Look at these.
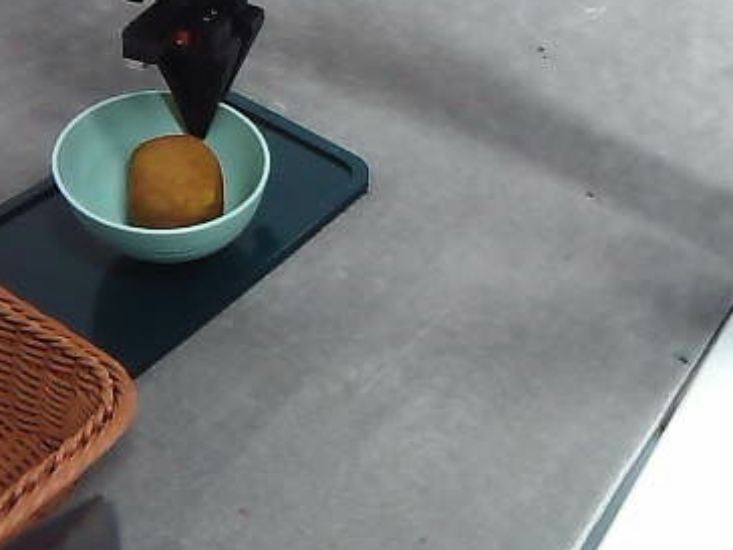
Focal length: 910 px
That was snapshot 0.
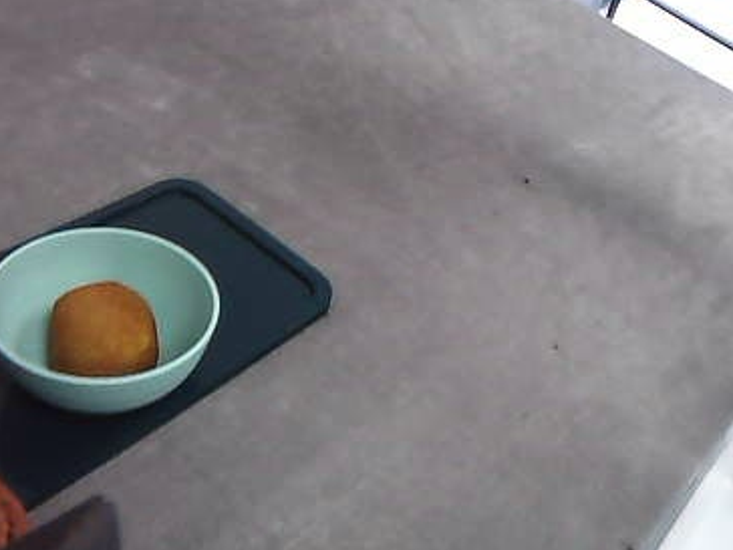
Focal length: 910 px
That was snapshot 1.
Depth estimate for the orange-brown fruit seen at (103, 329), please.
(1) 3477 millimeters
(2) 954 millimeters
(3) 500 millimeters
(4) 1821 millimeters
3
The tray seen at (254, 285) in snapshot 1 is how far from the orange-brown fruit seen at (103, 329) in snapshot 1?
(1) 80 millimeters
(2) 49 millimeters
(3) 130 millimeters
3
